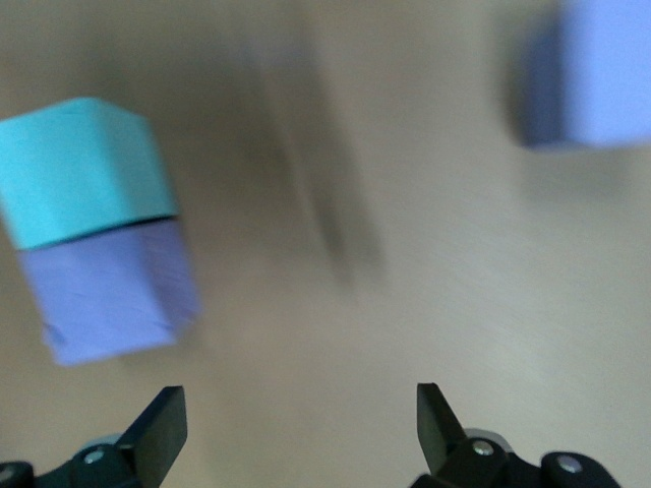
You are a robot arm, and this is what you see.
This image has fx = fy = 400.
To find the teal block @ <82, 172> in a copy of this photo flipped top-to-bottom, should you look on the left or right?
left
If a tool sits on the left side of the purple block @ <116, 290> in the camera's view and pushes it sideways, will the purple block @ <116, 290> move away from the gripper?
no
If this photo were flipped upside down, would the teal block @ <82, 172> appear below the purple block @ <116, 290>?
yes
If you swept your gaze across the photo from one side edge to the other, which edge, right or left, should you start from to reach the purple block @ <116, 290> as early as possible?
left
